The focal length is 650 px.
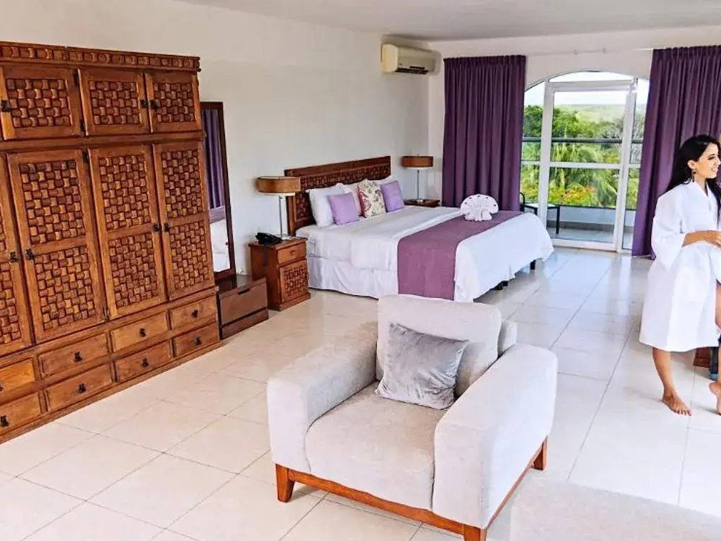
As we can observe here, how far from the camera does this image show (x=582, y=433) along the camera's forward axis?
3.35 meters

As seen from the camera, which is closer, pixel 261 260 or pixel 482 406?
pixel 482 406

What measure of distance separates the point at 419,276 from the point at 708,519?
4000mm

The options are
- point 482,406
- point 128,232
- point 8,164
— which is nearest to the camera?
point 482,406

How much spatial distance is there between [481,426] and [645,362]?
250 cm

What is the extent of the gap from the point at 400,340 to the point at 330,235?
3.36 m

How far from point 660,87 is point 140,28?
17.4 ft

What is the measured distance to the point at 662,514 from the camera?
167 cm

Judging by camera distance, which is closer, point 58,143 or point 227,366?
point 58,143

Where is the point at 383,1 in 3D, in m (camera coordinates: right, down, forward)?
(0.18, -2.01, 4.98)

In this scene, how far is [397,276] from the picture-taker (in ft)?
18.9

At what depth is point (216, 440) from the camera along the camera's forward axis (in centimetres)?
343

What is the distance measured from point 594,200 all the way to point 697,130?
144 cm

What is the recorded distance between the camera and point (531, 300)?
5.76 m

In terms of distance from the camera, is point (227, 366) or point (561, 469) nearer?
point (561, 469)

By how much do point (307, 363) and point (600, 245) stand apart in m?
5.92

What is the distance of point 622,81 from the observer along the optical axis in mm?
7385

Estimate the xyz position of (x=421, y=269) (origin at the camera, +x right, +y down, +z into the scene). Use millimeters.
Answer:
(530, -4, 5569)

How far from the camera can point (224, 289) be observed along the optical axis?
512 centimetres

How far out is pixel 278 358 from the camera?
179 inches

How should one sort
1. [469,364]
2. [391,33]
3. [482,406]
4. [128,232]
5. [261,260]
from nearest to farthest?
1. [482,406]
2. [469,364]
3. [128,232]
4. [261,260]
5. [391,33]

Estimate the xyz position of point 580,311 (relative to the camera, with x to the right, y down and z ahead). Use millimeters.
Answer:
(1864, 350, 5414)

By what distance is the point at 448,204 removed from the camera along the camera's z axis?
8.41 m
